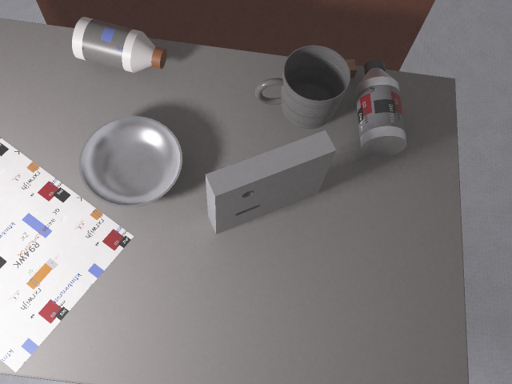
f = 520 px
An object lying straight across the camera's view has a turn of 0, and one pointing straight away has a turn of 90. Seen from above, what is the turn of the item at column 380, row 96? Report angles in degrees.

89 degrees

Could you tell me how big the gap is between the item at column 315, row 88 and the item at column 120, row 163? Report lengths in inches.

5.0 inches

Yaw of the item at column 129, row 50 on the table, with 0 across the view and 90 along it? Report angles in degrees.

15 degrees

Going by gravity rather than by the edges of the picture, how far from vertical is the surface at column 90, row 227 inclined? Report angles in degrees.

90 degrees

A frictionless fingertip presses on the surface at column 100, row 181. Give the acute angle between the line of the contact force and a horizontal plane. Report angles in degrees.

54 degrees

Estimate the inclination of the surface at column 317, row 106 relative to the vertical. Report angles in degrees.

2 degrees

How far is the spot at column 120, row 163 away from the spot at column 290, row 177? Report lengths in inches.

9.9 inches

